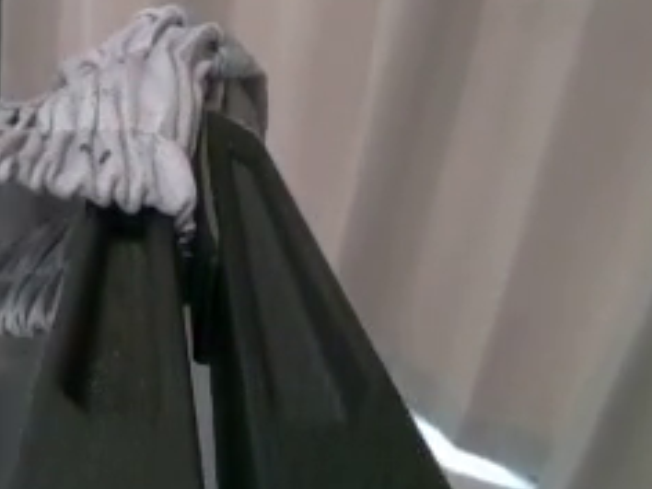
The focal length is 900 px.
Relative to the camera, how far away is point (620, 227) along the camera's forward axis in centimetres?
127.8

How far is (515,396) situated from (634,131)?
0.449 m

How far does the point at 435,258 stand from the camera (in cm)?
145.2

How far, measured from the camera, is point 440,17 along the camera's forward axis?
1.280 meters

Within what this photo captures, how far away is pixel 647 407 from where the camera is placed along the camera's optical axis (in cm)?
130.9

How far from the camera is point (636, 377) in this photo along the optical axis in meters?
1.289

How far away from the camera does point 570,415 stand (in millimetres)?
1420

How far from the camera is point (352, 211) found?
4.734 feet

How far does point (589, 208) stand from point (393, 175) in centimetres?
26.8

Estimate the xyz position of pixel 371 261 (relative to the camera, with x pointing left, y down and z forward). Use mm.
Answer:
(-63, 24, 1477)

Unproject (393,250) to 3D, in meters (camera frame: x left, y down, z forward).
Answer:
(-0.096, 0.006, 1.464)

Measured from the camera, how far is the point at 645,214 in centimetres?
124.6

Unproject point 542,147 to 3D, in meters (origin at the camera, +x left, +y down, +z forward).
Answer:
(-0.275, -0.131, 1.278)

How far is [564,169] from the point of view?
1275 millimetres
